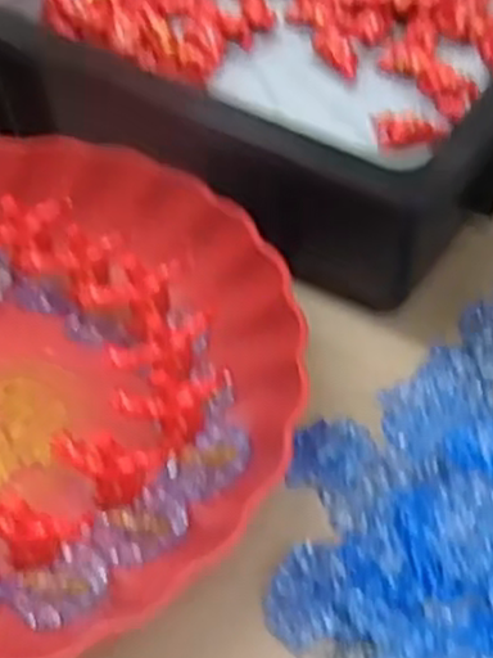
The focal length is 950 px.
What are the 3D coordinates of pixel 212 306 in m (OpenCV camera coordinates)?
(-0.014, -0.010, 0.414)

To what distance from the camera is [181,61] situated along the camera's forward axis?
526 mm

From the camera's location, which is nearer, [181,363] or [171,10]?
[181,363]

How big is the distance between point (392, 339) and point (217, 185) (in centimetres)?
10.4

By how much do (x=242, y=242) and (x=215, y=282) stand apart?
2.4 centimetres

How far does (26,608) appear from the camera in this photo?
34.2 centimetres

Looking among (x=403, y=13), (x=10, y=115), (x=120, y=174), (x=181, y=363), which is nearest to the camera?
(x=181, y=363)

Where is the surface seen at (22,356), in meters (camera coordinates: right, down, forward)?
(-0.097, 0.012, 0.422)

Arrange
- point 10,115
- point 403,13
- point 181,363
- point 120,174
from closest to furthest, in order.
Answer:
point 181,363 < point 120,174 < point 10,115 < point 403,13

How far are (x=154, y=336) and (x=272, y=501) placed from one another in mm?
79

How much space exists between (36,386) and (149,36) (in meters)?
0.21

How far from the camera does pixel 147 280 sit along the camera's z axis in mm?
391

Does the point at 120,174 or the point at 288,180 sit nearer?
the point at 288,180

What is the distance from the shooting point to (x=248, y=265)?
39.9 centimetres

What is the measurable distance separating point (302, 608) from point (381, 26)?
0.34 metres

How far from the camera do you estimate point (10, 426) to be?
396 millimetres

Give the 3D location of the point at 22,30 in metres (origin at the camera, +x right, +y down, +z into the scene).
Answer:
(-0.099, -0.132, 0.438)

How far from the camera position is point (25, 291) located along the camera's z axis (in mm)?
441

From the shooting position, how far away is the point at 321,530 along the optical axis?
1.188 feet

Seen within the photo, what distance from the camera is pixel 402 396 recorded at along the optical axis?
1.273ft

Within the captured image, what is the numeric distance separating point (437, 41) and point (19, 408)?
309 mm

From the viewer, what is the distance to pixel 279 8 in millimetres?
564
